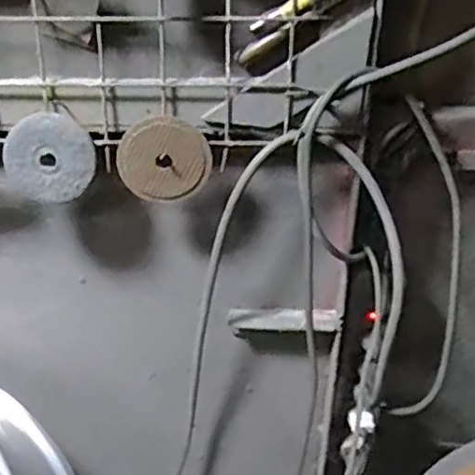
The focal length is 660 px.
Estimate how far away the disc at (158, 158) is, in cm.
62.9
